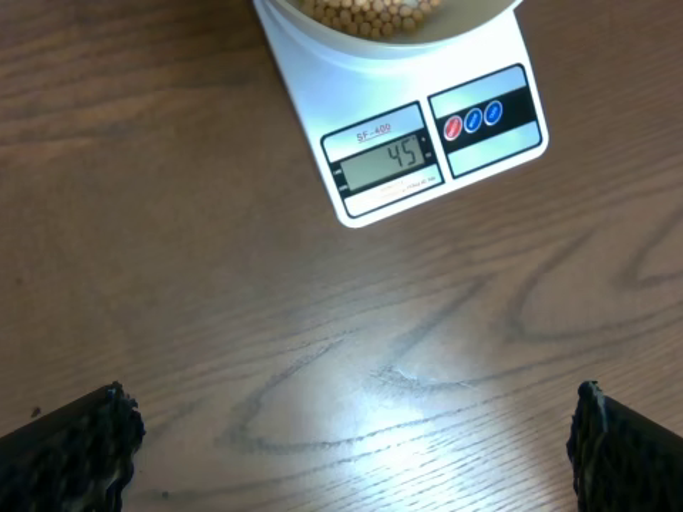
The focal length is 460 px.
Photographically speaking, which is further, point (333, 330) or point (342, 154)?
point (333, 330)

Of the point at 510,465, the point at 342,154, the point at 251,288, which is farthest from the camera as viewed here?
the point at 510,465

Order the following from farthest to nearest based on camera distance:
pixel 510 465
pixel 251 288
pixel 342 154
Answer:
1. pixel 510 465
2. pixel 251 288
3. pixel 342 154

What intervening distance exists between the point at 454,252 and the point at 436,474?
0.528 feet

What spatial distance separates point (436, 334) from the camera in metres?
0.321

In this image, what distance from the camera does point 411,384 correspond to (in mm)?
323

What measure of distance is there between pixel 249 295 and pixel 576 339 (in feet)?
0.774

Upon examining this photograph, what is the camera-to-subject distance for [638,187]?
1.061ft

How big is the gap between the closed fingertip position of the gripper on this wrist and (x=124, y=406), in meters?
0.048

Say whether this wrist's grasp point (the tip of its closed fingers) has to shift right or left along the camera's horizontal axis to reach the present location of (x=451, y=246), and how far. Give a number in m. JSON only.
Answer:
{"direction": "right", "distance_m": 0.073}

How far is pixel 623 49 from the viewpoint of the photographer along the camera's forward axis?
31.5 centimetres

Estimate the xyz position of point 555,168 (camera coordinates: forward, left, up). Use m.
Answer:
(0.318, -0.151, 0.061)

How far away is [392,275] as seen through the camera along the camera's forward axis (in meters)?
0.315

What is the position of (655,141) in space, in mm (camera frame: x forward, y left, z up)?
(322, -227, 83)

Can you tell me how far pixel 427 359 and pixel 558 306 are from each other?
0.103 meters

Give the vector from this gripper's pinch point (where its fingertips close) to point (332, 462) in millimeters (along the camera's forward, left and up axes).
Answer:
(228, 9, -111)

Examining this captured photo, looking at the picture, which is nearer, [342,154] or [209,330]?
[342,154]

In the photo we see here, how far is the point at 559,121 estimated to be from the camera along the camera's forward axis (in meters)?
0.315

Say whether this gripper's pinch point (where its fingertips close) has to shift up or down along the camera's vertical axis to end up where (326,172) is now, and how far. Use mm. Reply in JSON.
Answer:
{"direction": "up", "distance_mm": 85}

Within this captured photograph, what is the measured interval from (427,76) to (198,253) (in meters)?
0.185

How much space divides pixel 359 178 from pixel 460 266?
9.5 cm

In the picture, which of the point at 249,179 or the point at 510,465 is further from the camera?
the point at 510,465

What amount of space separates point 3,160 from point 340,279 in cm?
22.2

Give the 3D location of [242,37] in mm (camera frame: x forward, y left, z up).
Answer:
(296, 63, 139)

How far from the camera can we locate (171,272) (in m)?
0.304

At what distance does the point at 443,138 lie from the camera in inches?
11.52

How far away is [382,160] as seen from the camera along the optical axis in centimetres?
29.1
